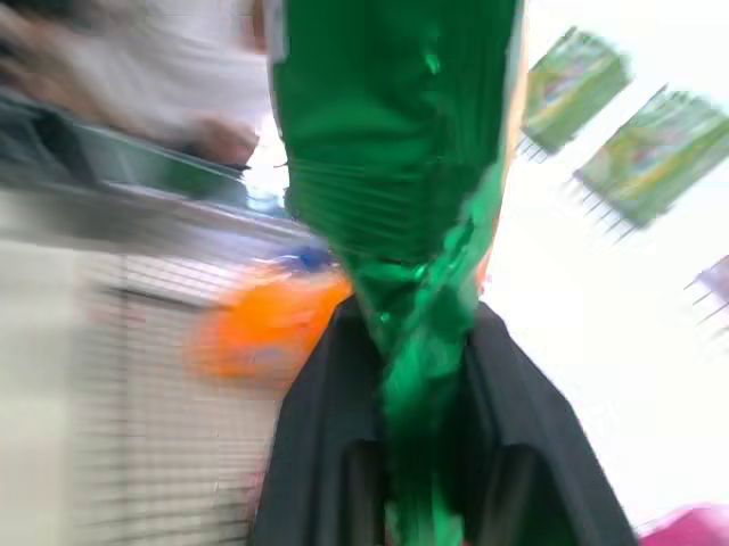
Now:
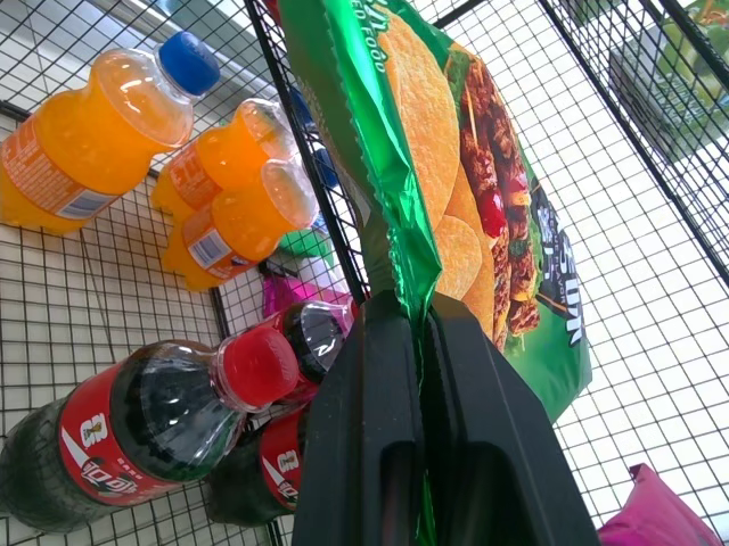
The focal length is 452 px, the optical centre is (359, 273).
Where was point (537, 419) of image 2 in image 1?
on the gripper
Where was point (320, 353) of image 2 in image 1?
hidden
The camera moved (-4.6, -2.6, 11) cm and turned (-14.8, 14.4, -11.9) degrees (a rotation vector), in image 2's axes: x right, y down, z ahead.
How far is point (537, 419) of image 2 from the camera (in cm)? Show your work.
Match in image 1: it moves with the camera, so can't triangulate
Depth ≈ 6.4 cm
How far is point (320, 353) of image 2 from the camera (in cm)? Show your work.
Match in image 1: hidden, so can't triangulate
Depth ≈ 28.9 cm
